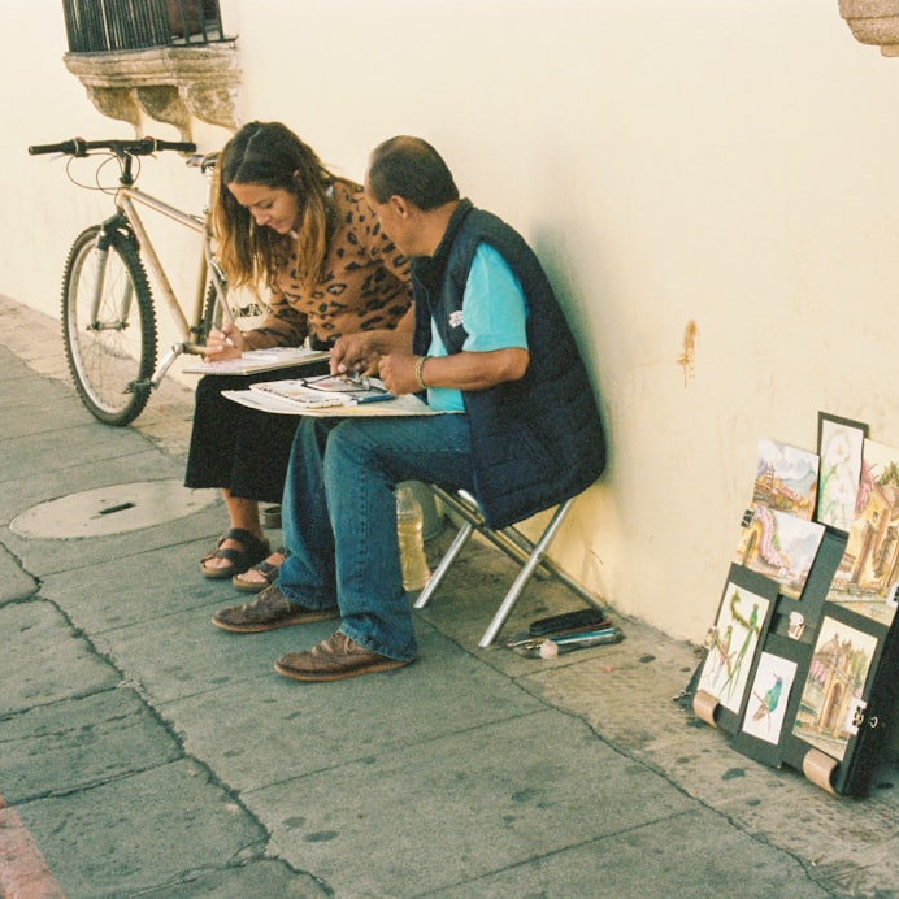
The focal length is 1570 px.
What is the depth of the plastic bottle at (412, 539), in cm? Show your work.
Endpoints: (406, 485), (417, 592)
Actual size: about 35.3 cm
Size in pixels = sqrt((417 - 406)^2 + (592 - 485)^2) = 108 px
Depth = focal length * actual size / size in pixels = 1570 * 35.3 / 108 = 513.2 cm
